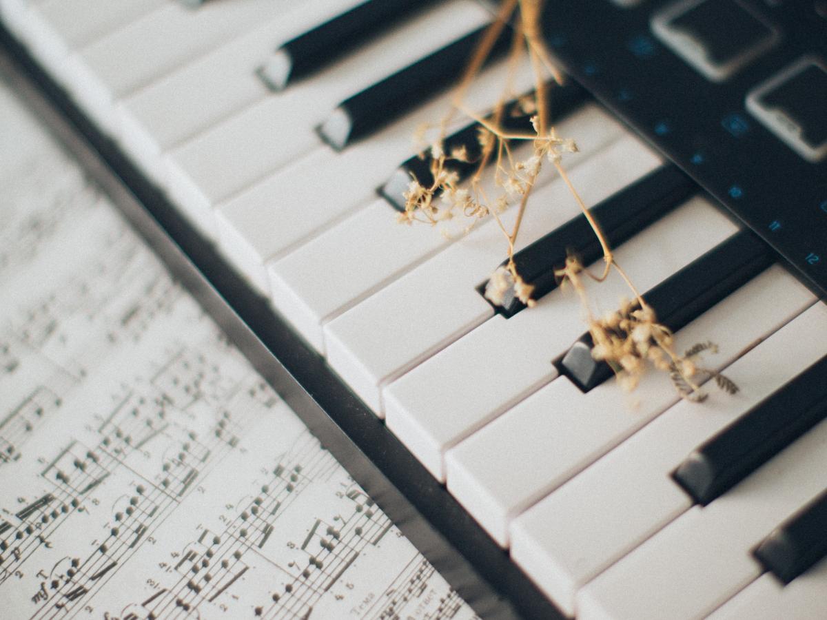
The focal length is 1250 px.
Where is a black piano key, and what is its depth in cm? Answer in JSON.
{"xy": [611, 222], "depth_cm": 27.9}
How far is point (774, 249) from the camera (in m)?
0.271
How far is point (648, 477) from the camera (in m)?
0.250
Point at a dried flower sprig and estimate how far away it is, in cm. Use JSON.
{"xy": [642, 344], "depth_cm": 25.1}
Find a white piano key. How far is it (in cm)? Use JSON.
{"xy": [600, 410], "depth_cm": 25.7}
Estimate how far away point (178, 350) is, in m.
0.326
